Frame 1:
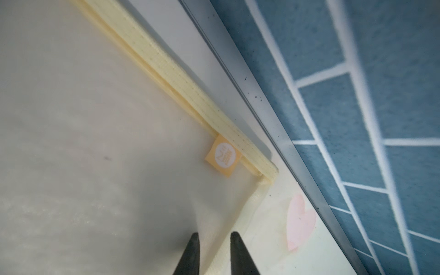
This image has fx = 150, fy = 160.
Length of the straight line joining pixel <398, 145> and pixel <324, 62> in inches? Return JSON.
{"value_in": 3.1}
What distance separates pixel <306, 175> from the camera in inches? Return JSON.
{"value_in": 7.4}
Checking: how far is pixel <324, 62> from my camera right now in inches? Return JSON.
{"value_in": 4.1}
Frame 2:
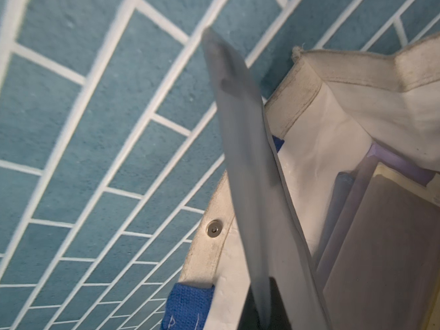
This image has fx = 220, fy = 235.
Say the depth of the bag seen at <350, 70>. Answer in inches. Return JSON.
{"value_in": 5.0}
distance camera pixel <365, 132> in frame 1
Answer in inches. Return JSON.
{"value_in": 4.7}
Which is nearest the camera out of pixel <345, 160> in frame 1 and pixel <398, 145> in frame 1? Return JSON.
{"value": "pixel <398, 145> in frame 1"}
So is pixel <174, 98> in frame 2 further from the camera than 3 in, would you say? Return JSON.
{"value": true}
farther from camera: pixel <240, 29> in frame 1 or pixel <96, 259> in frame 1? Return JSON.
{"value": "pixel <240, 29> in frame 1"}
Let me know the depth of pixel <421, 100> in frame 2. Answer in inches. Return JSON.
{"value_in": 4.5}
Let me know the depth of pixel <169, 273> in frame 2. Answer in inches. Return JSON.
{"value_in": 15.0}
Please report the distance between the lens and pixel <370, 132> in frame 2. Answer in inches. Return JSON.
{"value_in": 7.9}
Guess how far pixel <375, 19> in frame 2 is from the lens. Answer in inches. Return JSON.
{"value_in": 6.5}
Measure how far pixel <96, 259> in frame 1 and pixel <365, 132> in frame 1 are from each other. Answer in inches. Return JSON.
{"value_in": 7.5}
